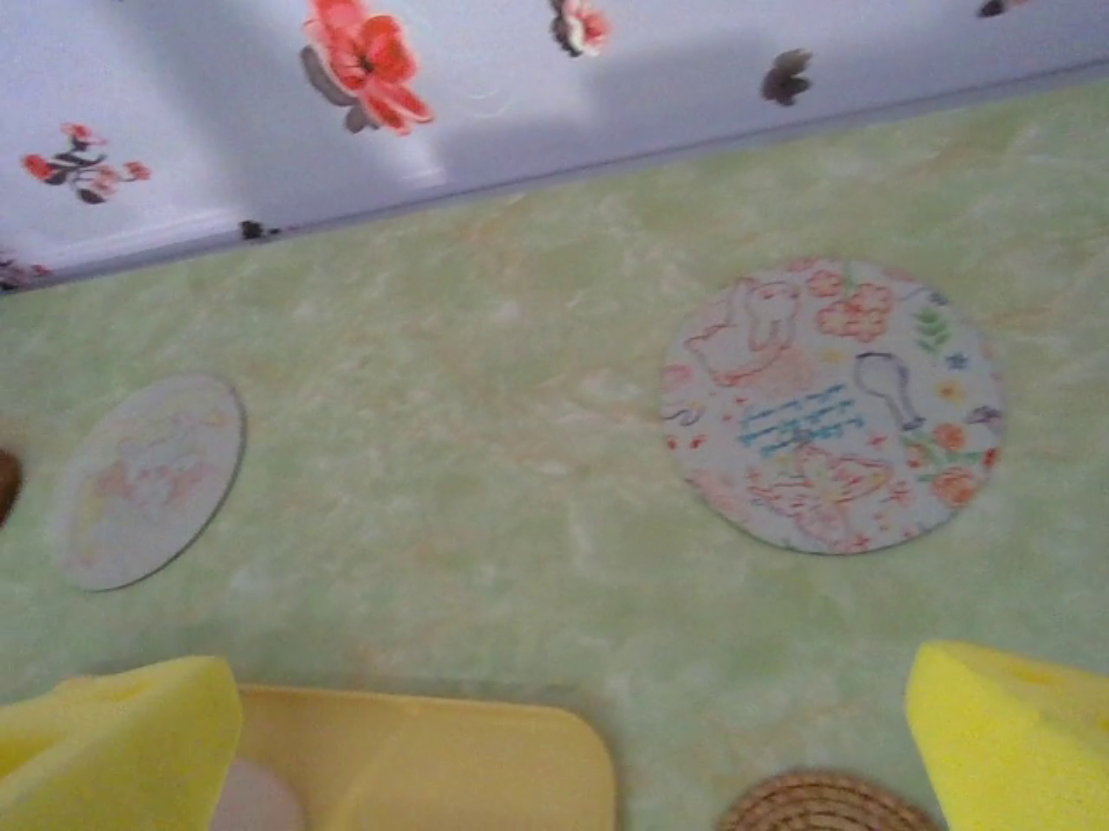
[request] If you pull the patterned coaster near (834, 405) toward the centre of the photo, on which side of it are you, left or right?
[reply] Left.
[request] Suppose a fan blew on the patterned coaster near (834, 405) from the side that faces the centre of the picture. Which way would it get pushed, left or right?
[reply] Right.
[request] If the round wooden coaster near (803, 800) were pushed to the right in the image, would it end up nearer the photo's centre?
[reply] No.
